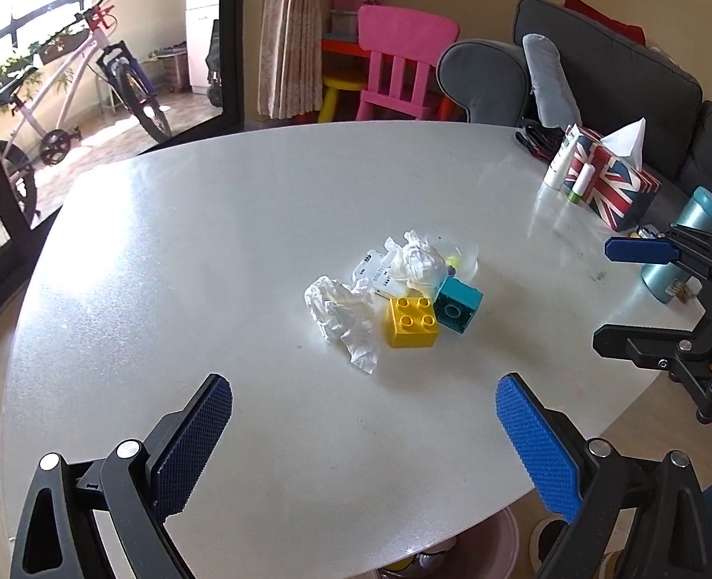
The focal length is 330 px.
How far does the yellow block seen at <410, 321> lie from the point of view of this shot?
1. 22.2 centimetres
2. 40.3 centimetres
1
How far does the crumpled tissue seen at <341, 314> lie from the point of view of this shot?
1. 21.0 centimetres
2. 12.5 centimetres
1
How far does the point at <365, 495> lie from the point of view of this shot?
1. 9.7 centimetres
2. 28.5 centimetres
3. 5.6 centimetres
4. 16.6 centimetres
4
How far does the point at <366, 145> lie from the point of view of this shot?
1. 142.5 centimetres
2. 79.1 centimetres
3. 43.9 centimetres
3
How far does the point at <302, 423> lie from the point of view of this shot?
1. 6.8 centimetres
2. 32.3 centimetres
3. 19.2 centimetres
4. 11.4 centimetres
3
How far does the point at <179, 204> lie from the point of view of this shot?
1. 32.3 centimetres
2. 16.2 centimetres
1
